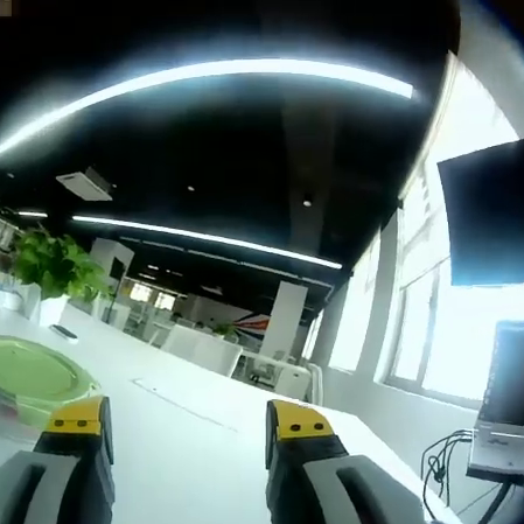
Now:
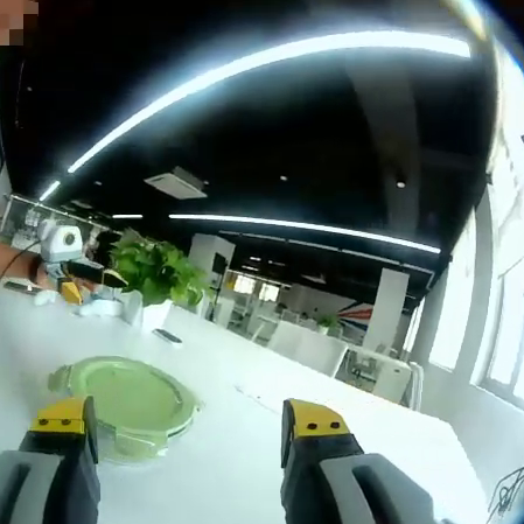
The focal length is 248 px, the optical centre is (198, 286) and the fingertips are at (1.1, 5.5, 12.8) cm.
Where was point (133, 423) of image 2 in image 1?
[31, 393]
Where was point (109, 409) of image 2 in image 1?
[8, 380]
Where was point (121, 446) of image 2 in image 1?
[22, 415]
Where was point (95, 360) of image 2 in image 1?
out of view
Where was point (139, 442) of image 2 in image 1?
[36, 411]
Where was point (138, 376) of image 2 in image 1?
[37, 356]
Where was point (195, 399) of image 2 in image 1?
[91, 377]
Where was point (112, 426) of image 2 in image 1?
[12, 395]
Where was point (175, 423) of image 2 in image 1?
[71, 395]
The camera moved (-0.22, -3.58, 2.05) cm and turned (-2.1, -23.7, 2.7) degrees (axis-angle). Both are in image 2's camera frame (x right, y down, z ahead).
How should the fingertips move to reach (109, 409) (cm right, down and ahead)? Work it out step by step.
Same point in image 1: (8, 380)
Lens distortion: too large to triangulate
Estimated depth ~ 23.0 cm
Right of the camera ~ -9.5 cm
Down from the camera ~ 13.2 cm
Offset = (right, down, depth) - fingertips = (-9.5, 13.2, 23.0) - (1.1, 5.5, 12.8) = (-10.6, 7.7, 10.2) cm
If I closed now, would that point be between the fingertips? no
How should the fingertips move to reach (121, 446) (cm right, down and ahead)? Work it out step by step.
Same point in image 1: (22, 415)
Lens distortion: noticeable, but triangulation still works here
With the camera's turn undone = (22, 415) rotated by (2.1, 23.7, -2.7) degrees = (153, 388)
Disparity in y = 388 - 446 = -58 px
Pixels from centre = 388 - 286 = 102 px
Depth = (focal length * move down - pixels from centre * move ahead) / disparity = (248 * (-3.58) - 102 * 2.05) / (-58) = (-887.84 - 209.1) / (-58) = -1096.94 / (-58) = 18.9 cm
Right of the camera ~ -7.2 cm
Down from the camera ~ 15.0 cm
Offset = (right, down, depth) - fingertips = (-7.2, 15.0, 18.9) - (1.1, 5.5, 12.8) = (-8.3, 9.5, 6.1) cm
If I closed now, would that point be between the fingertips? no
